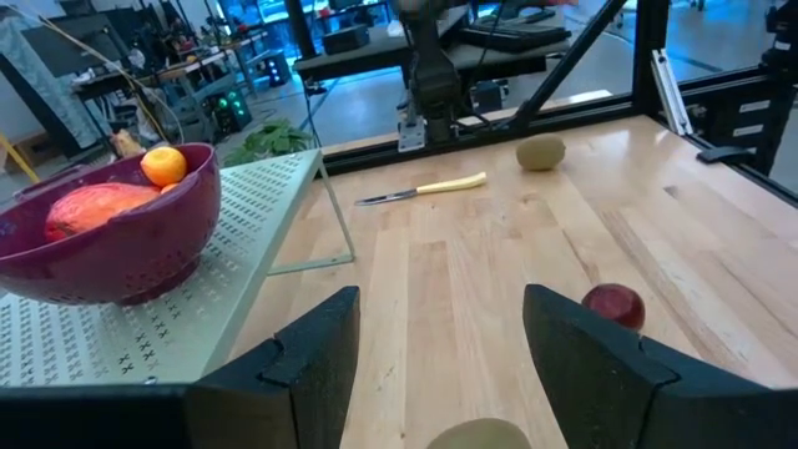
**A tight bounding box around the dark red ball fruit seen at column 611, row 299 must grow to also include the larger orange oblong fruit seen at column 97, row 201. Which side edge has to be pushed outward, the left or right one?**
left

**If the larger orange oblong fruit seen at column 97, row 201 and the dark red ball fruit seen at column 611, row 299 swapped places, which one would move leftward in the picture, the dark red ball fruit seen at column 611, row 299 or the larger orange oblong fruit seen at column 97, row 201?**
the dark red ball fruit

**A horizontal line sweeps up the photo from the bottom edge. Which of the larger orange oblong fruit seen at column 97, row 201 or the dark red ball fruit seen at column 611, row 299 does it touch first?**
the dark red ball fruit

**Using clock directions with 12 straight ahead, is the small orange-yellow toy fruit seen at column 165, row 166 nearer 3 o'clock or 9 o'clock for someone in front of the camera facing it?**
3 o'clock

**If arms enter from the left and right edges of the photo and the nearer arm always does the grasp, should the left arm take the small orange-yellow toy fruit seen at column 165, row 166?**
yes

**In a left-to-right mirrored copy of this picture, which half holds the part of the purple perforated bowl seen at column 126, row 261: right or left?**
right

